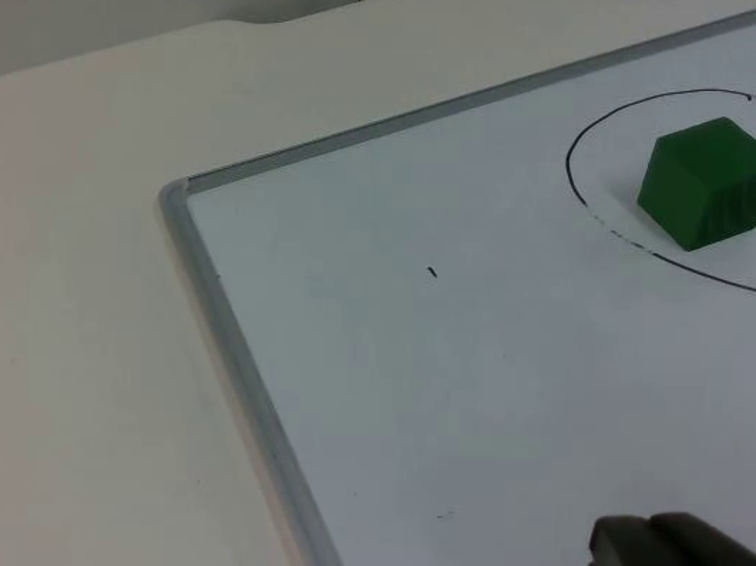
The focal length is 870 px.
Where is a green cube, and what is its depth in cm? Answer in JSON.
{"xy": [699, 184], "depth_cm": 48.5}
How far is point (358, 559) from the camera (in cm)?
40.8
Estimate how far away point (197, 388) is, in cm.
48.3
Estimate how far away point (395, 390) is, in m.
0.470
